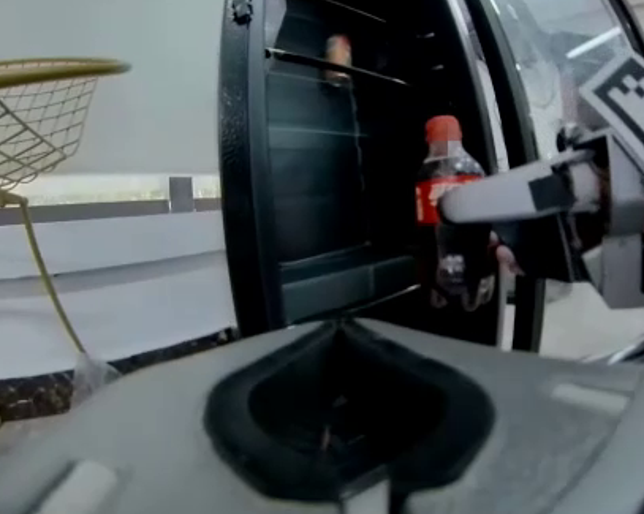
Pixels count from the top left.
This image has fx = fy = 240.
- How distant is point <127, 261> from the black fridge at pixel <304, 120>? Answer in centimeters. Just the number.
= 48.2
- Point <230, 18> — depth? Answer in centimeters. Just the number.
= 12.1
- So is the black fridge at pixel <304, 120> further from the camera than 29 centimetres, would you say? Write 1 for yes and 0 for no.
= 1
